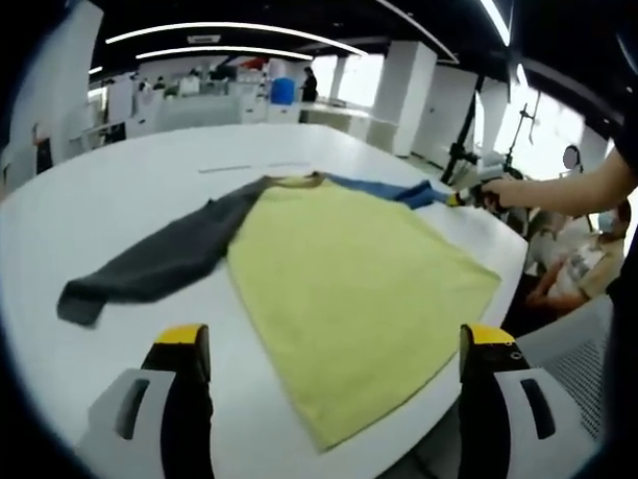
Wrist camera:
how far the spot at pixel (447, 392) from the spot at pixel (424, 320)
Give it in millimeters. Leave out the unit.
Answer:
90
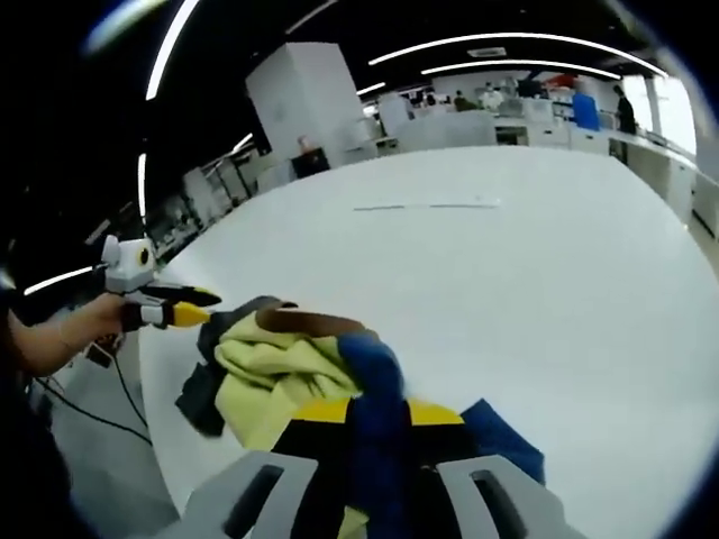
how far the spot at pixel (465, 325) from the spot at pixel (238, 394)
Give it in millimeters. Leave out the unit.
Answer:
199
